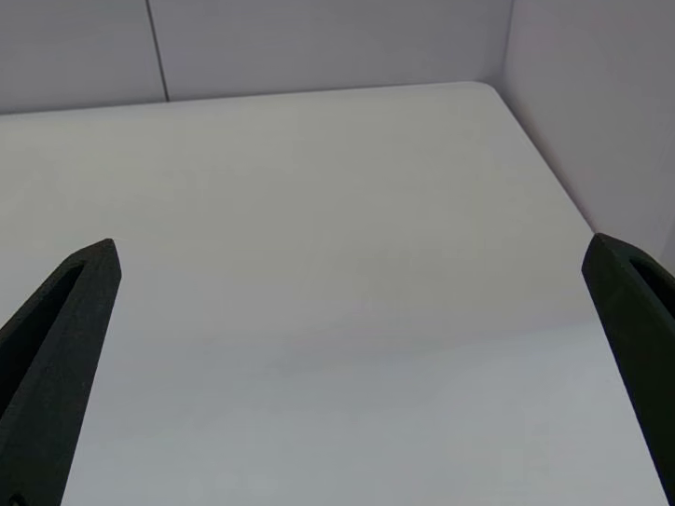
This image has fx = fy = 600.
When you look at this photo, can you tell me which of the two, pixel (584, 436) or pixel (576, 235), is positioned farther away from the camera that took it?
=> pixel (576, 235)
How much more remote from the camera is pixel (261, 141) than pixel (313, 361)? Give it in millimeters.
=> 252 mm
For this image, determine the depth of pixel (367, 230). Give it in millimeters.
=> 476 mm
What is the distance between pixel (100, 502) and pixel (584, 436), measured point to point? Give it in millimeters.
=> 246 mm
Estimate the distance from the camera to pixel (572, 239). Give it in millimeters.
=> 452 mm
Tell me how far into the scene pixel (100, 502) sits, measured from the camera. Give it in millimeters.
=> 283 mm
